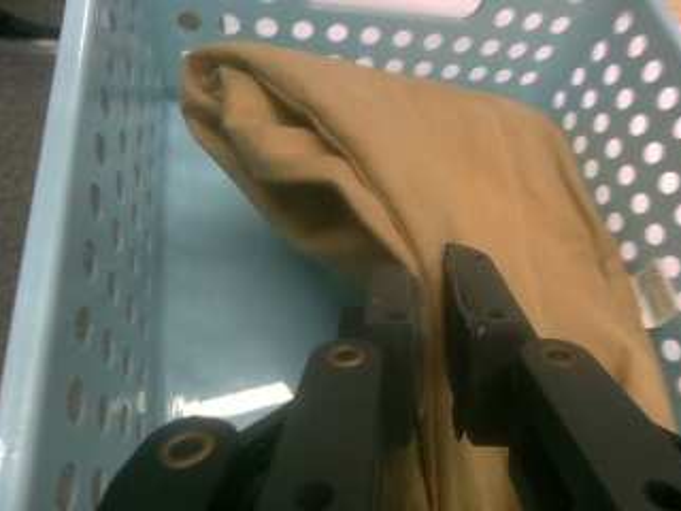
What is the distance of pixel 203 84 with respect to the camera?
11.2cm

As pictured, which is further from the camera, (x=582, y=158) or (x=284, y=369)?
(x=582, y=158)

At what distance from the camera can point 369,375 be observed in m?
0.065

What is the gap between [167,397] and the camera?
160 millimetres

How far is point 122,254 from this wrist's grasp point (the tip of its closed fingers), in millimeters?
83

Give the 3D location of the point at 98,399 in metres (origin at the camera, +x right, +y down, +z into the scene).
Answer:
(-0.054, 0.032, 0.108)

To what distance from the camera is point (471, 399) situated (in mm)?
75

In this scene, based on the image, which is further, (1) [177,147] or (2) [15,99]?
(2) [15,99]

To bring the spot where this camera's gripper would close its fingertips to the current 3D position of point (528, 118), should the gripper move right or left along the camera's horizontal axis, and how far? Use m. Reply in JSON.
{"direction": "right", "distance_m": 0.071}

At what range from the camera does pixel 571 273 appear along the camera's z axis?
0.182m

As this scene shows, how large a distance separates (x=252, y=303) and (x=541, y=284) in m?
0.112

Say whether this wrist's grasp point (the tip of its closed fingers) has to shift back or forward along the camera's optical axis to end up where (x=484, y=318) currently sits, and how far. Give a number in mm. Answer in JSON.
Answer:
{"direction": "back", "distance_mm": 38}

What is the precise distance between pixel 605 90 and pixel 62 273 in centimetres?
22.2

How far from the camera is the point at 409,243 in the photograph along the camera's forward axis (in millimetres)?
99

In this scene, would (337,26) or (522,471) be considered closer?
(522,471)

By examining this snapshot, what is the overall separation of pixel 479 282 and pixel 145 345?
0.110 meters

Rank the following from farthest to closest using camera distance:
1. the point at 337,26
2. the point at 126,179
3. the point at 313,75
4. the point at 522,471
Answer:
the point at 337,26 → the point at 126,179 → the point at 313,75 → the point at 522,471

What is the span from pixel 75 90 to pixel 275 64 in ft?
0.153

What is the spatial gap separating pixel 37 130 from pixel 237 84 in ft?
3.588

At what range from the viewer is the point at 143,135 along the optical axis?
168 mm

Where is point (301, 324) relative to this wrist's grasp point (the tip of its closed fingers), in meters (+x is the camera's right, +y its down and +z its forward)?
(-0.034, 0.019, 0.067)

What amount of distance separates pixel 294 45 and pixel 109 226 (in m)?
0.122

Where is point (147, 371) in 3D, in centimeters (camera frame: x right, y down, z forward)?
(-6.0, 3.6, 14.9)

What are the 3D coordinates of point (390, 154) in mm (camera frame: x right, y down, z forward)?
(11, -22, 100)

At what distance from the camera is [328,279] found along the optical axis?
0.618ft

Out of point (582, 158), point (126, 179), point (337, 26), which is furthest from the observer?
point (582, 158)

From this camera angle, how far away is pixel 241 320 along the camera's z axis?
0.578 ft
